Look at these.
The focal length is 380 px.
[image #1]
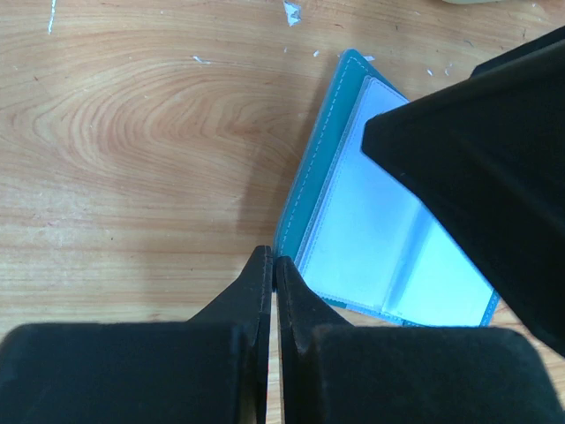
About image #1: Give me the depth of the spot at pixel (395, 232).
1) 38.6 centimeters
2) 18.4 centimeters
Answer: 2
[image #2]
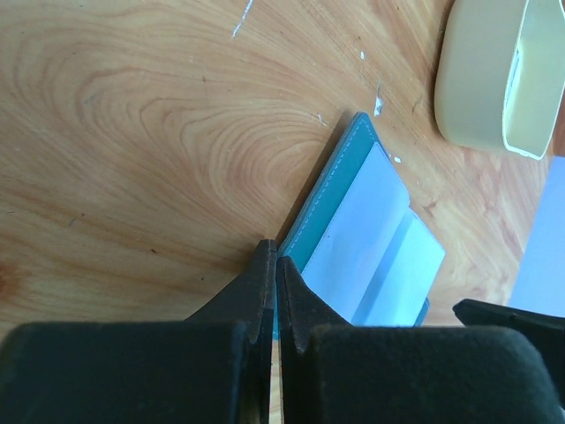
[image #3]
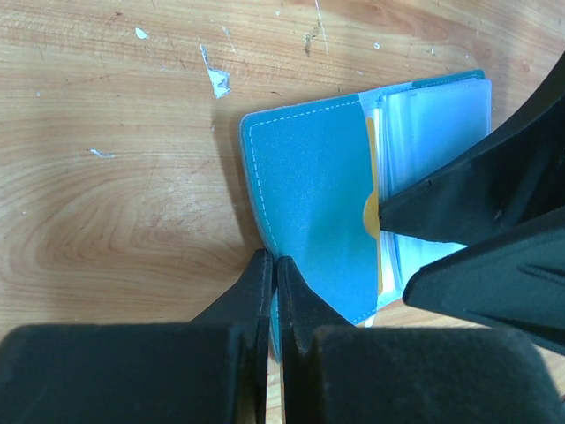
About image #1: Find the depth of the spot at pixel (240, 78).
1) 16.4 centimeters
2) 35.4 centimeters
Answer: 1
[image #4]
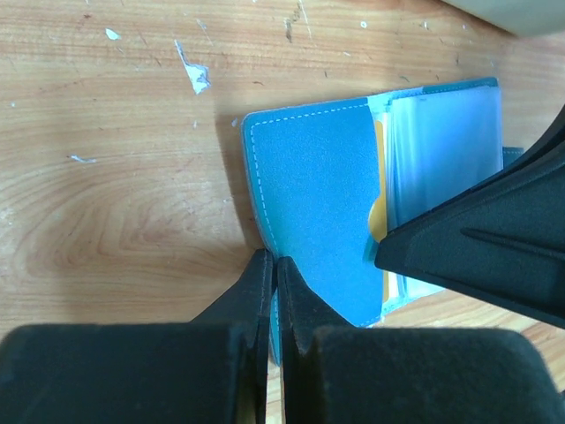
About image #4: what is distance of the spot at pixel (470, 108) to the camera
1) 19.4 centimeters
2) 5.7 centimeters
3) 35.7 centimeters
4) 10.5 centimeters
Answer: 1
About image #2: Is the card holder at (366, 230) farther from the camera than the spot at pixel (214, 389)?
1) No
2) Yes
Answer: 2
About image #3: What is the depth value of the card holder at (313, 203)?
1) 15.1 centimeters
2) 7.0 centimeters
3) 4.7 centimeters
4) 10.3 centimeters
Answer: 1
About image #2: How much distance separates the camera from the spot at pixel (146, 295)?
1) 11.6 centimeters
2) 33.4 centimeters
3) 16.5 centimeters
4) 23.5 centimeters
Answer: 1
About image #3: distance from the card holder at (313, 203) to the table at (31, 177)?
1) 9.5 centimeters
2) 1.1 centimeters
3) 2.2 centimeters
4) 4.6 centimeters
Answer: 1
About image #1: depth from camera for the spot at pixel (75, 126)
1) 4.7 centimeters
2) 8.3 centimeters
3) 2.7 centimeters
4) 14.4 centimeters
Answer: 4
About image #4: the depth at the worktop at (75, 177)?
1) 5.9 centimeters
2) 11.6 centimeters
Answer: 2
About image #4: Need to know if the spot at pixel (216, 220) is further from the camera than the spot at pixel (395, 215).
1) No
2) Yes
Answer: 1
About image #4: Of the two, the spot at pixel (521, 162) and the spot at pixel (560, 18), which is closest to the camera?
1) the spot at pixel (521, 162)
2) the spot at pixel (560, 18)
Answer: 1
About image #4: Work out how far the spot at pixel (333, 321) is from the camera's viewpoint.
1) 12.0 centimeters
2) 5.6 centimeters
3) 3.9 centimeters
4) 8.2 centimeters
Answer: 4
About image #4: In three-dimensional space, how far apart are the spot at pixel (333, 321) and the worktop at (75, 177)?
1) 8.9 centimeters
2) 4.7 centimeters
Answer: 1
